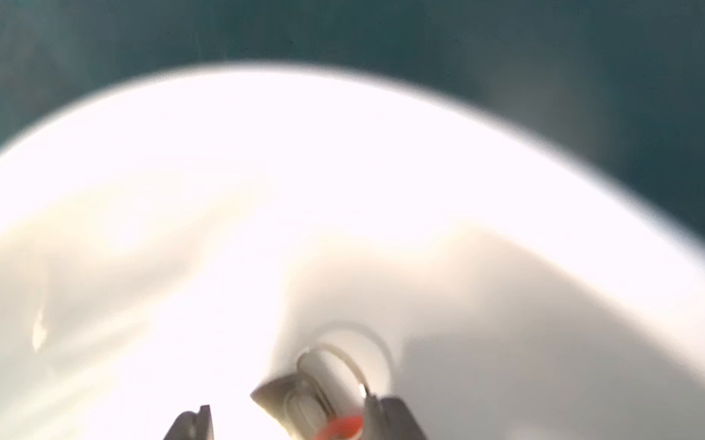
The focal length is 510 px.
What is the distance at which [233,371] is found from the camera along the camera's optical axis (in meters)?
0.112

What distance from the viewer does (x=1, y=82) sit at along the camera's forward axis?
122 millimetres

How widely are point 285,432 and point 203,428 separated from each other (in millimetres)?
26

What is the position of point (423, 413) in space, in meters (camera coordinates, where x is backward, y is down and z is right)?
(-0.108, 0.035, 0.013)

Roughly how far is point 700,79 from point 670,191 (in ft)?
0.061

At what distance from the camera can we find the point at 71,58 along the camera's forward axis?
0.118 metres

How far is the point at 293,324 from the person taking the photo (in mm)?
109

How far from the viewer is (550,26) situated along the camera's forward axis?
99 millimetres

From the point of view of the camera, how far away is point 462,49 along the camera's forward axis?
0.102 m

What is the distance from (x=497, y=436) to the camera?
10.6cm

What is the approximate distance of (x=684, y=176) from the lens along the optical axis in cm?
9.8

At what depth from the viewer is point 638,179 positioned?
9.9 centimetres

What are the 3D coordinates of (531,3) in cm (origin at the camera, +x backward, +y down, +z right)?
(-10.0, -3.9, 3.3)

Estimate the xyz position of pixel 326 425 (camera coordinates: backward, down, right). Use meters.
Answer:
(-0.108, 0.038, -0.006)

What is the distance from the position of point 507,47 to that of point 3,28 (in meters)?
0.125
